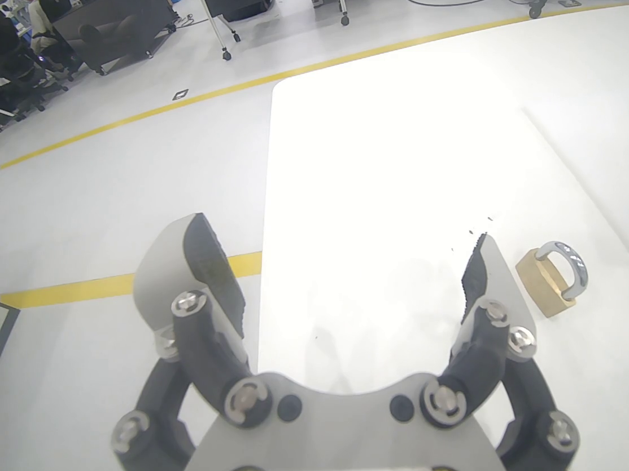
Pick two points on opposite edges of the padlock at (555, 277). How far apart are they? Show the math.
Physical size ≈ 4.4 cm
Endpoints: (539, 248), (571, 306)
Apparent size = √((571 − 539)² + (306 − 248)²) = 66 px
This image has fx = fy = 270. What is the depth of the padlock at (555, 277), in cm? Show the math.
Depth = focal length × physical size ÷ apparent size = 270 × 4.4 ÷ 66 = 18.0 cm
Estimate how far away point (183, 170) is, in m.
1.48
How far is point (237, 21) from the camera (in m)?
2.77
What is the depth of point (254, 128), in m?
1.57
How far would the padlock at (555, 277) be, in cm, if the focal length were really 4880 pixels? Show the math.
Depth = focal length × physical size ÷ apparent size = 4880 × 4.4 ÷ 66 = 325.3 cm
